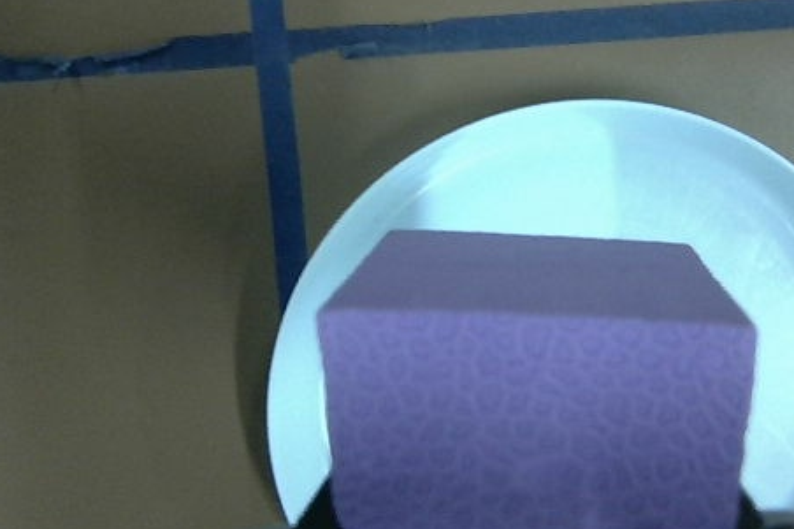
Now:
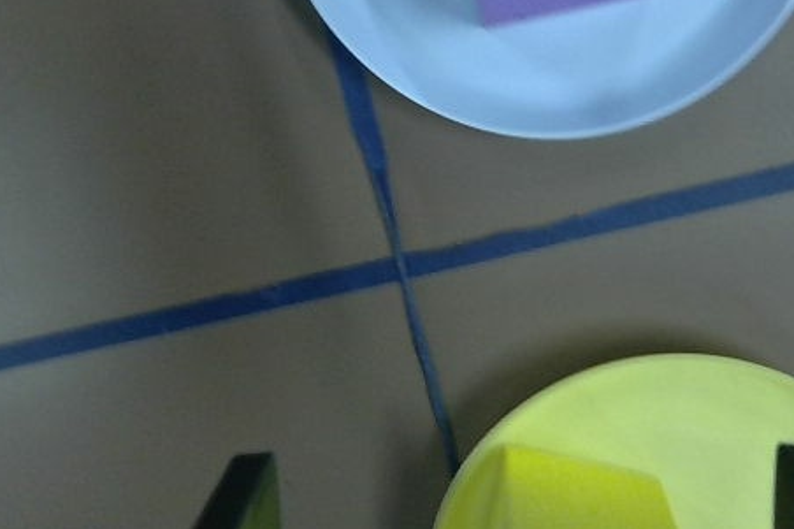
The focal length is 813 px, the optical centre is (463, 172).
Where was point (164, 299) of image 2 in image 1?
out of view
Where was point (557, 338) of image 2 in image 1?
out of view
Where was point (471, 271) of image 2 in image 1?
out of view
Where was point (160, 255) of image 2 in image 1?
out of view
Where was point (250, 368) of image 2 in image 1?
out of view
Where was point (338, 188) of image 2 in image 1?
out of view
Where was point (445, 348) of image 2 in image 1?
out of view
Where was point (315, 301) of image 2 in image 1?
out of view
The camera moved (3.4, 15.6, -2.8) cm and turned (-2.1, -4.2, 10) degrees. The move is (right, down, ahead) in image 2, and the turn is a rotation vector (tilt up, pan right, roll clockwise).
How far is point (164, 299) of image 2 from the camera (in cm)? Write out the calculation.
Same point in image 1: out of view, so can't triangulate
Depth by eye ≈ 31.6 cm
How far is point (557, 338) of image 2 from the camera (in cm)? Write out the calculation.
Same point in image 1: out of view, so can't triangulate
Depth by eye ≈ 31.1 cm
